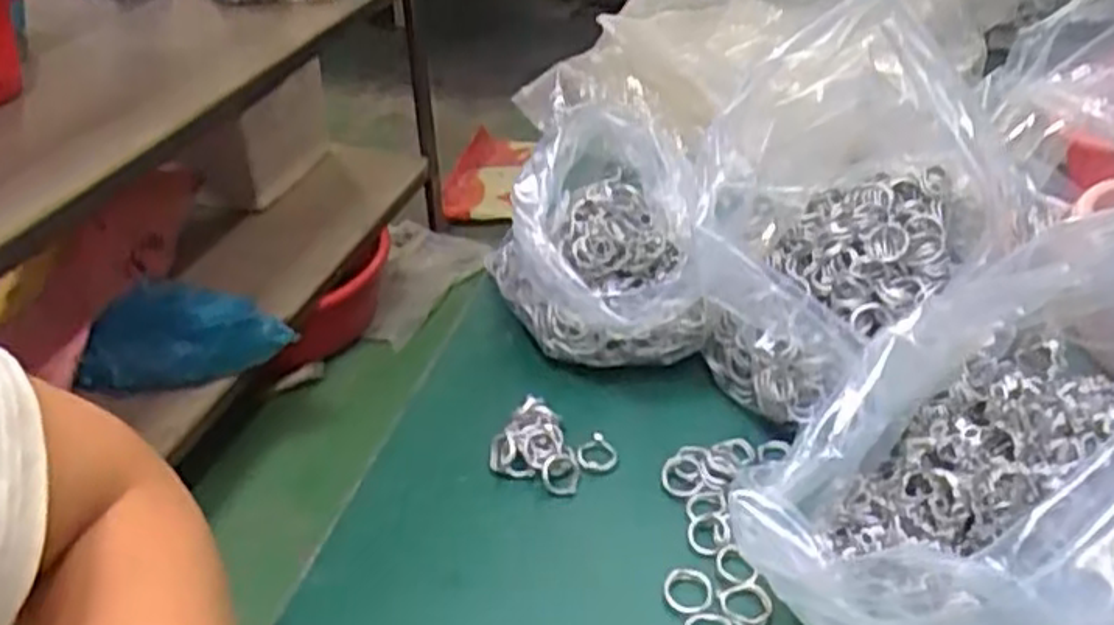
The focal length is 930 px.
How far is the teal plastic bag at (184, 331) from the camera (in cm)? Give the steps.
Edges: (82, 354), (297, 333)
True size ≈ 30.2 cm
Size in pixels = √((297 - 82)² + (354 - 333)²) = 216 px
Distance from the camera = focal length · true size / size in pixels = 930 · 30.2 / 216 = 130.0 cm
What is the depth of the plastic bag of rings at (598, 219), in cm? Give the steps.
Edges: (598, 102), (598, 366)
True size ≈ 15.7 cm
Size in pixels = 366 - 102 = 264 px
Distance from the camera = focal length · true size / size in pixels = 930 · 15.7 / 264 = 55.3 cm
